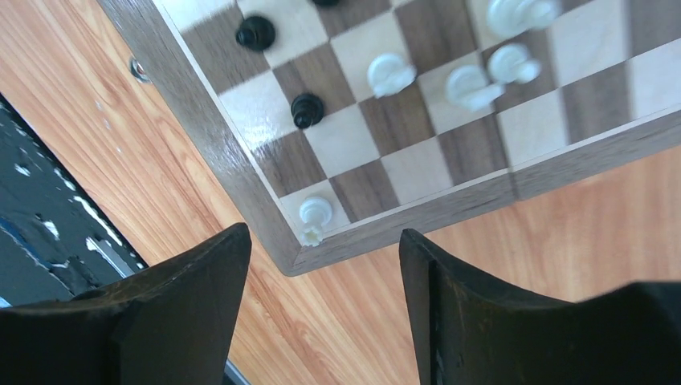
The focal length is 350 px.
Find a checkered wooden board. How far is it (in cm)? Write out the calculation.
Position in the image: (398, 150)
Opposite edges: (229, 117), (658, 117)
Size in the image = 658 - 229 = 429 px
Actual size: about 20.7 cm
Distance = focal length * actual size / size in the image = 350 * 20.7 / 429 = 16.9 cm
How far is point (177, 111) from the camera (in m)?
0.169
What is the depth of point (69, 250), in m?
0.244
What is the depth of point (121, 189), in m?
0.219
